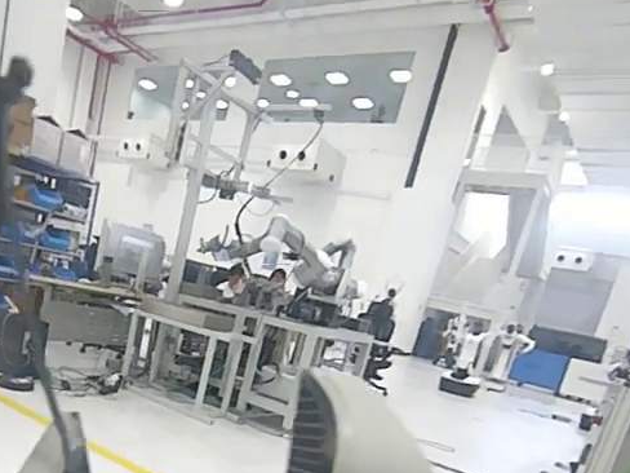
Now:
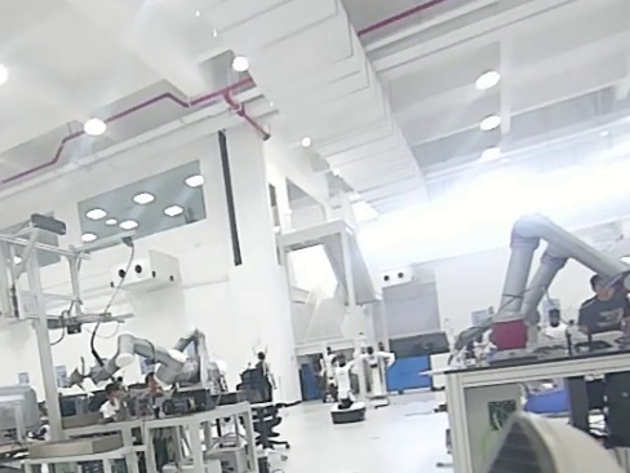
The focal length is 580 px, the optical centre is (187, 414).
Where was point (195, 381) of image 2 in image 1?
[329, 293]
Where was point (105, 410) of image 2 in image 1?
[224, 289]
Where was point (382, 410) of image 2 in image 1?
[495, 395]
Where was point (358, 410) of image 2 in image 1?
[471, 385]
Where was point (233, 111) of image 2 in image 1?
[480, 4]
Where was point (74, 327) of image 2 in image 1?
[227, 192]
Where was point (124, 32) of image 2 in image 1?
out of view
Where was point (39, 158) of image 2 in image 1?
out of view
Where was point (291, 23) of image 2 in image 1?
out of view
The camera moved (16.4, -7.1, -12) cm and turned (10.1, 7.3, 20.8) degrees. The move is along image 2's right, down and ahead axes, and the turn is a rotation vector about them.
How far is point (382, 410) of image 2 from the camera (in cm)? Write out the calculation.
Same point in image 1: (495, 395)
Lens distortion: small
Without the rotation = (495, 395) rotated by (-10.1, -7.3, -20.8) degrees = (399, 404)
Shift in x = 399 - 382 = 17 px
Pixels from centre = 399 - 187 = 212 px
Depth = (focal length × move right - pixels from centre × move ahead) / shift = (580 × 16.4 - 212 × (-12)) / 17 = (9512 - (-2544)) / 17 = 12056 / 17 = 709.2 cm
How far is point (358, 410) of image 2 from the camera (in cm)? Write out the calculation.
Same point in image 1: (471, 385)
Lens distortion: small
Without the rotation = (471, 385) rotated by (-10.1, -7.3, -20.8) degrees = (375, 403)
Shift in x = 375 - 358 = 17 px
Pixels from centre = 375 - 187 = 188 px
Depth = (focal length × move right - pixels from centre × move ahead) / shift = (580 × 16.4 - 188 × (-12)) / 17 = (9512 - (-2256)) / 17 = 11768 / 17 = 692.2 cm
